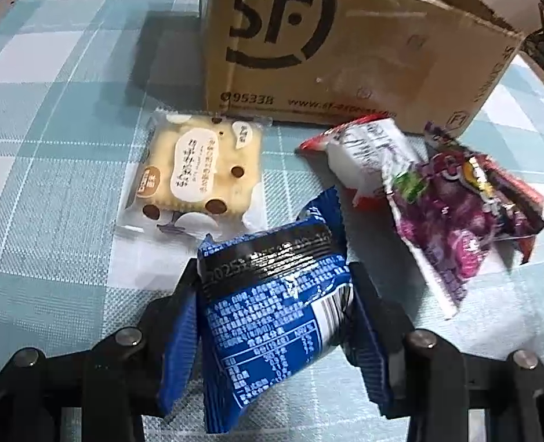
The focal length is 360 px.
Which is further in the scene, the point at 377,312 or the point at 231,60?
the point at 231,60

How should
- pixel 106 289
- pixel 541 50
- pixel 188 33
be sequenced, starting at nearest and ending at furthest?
1. pixel 106 289
2. pixel 188 33
3. pixel 541 50

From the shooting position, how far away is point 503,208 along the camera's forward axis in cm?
16.1

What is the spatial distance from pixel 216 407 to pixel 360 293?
0.06m

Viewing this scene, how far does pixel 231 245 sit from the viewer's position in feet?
0.37

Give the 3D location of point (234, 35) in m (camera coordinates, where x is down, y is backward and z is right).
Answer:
(-0.097, -0.171, -0.021)

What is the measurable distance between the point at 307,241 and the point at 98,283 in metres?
0.11

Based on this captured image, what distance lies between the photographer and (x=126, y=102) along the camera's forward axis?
23.0 cm

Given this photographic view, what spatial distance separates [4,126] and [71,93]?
0.190ft

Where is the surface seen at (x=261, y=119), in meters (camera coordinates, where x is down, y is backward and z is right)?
(-0.065, -0.223, -0.007)

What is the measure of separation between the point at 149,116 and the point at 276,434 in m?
0.20

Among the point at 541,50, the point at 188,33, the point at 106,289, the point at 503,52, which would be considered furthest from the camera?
the point at 541,50

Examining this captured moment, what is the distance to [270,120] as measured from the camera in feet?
0.74

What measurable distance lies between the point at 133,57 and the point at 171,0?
4.93 inches

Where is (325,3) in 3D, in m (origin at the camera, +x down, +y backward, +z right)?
(-0.109, -0.157, 0.027)

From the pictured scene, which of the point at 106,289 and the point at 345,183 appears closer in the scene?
the point at 106,289

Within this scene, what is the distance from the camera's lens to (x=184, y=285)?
0.344 feet

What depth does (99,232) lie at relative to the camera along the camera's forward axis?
17.4cm

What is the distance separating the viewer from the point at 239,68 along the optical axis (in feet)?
0.62

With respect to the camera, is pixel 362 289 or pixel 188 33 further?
pixel 188 33

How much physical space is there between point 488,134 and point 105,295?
327 mm

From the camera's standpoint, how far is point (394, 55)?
0.609ft

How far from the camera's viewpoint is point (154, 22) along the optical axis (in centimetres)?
29.8
